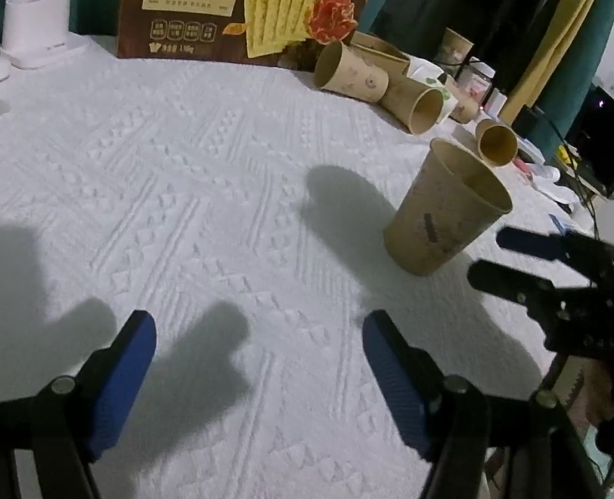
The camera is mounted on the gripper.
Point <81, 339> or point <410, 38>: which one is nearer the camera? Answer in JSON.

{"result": "point <81, 339>"}

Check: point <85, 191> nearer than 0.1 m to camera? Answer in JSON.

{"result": false}

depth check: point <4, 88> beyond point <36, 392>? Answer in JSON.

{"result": true}

